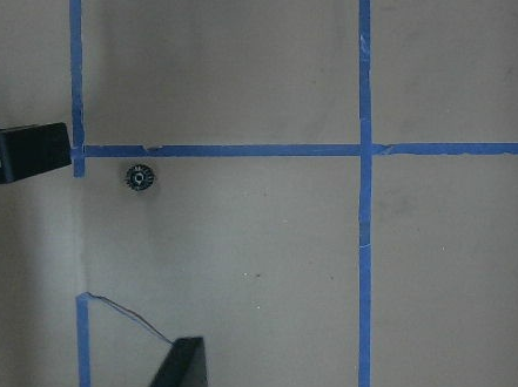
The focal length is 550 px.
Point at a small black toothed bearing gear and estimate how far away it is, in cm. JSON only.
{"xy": [139, 178], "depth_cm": 46.5}
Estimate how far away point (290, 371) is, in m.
0.48
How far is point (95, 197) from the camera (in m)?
0.47
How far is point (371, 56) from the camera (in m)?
0.47
